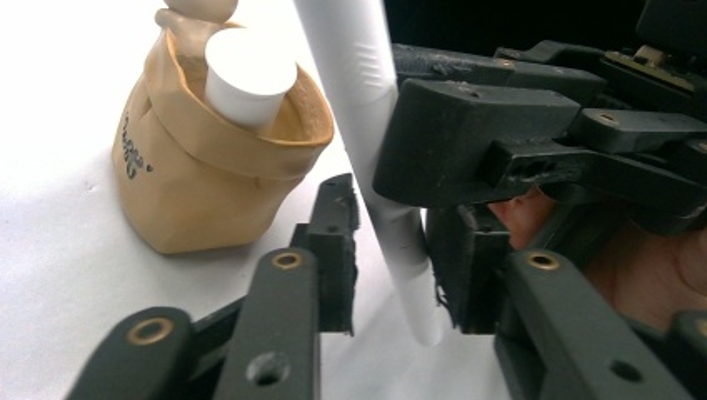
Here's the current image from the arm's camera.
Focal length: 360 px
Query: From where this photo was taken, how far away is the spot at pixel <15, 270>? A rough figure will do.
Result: 122 mm
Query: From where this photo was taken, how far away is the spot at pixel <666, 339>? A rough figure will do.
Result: 65 mm
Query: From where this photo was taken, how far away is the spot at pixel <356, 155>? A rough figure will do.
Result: 71 mm
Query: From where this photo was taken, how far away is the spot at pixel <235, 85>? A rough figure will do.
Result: 102 mm
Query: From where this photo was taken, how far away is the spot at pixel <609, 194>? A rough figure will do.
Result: 72 mm
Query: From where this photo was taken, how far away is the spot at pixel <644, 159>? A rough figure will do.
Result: 70 mm
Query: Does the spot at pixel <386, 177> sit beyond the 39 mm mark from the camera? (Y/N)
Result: Y
